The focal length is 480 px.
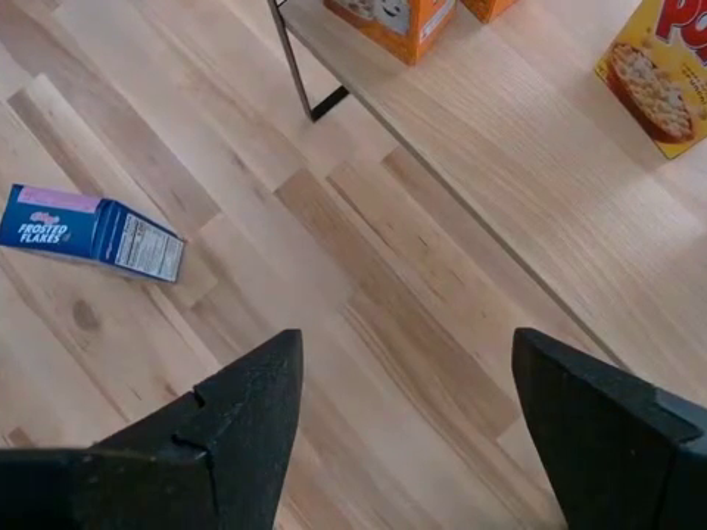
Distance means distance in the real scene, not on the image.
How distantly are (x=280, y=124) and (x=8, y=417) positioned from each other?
0.352m

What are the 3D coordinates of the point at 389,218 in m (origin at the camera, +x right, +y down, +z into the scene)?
(0.033, -0.042, 0.428)

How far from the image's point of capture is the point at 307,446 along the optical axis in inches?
15.72

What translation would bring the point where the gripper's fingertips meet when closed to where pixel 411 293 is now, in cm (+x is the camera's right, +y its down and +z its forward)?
(3.7, 0.6, 30.6)

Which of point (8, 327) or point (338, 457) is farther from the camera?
point (8, 327)

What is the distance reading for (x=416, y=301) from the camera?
41.4cm

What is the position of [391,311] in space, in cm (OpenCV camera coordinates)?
(3.3, 4.0, 41.4)

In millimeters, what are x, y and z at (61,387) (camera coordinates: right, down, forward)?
(-255, 107, 420)

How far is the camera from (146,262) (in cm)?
37.1

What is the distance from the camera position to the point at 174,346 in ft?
1.378

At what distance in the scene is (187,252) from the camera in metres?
0.434

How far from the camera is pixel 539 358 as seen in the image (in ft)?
0.291

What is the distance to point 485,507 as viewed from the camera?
38.2 cm

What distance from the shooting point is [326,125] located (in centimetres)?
44.6

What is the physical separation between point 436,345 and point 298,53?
0.304 m

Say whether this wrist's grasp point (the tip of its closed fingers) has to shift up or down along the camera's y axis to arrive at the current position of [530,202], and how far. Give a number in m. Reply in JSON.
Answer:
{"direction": "up", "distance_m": 0.055}

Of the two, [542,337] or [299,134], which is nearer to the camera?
[542,337]

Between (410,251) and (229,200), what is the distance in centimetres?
17.1

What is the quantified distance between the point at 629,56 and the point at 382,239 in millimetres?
231

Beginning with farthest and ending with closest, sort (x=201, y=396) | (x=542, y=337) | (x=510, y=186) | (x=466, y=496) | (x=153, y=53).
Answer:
(x=153, y=53), (x=466, y=496), (x=510, y=186), (x=542, y=337), (x=201, y=396)

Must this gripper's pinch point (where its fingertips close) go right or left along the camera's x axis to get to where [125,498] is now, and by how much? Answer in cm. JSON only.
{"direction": "left", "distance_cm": 3.5}

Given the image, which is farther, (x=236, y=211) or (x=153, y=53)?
(x=153, y=53)

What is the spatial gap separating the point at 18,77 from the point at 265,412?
21.49 inches

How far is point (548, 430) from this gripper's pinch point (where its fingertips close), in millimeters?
33

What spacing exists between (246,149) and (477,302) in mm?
252

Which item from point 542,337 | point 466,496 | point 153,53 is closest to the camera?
point 542,337

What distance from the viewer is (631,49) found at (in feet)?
0.811
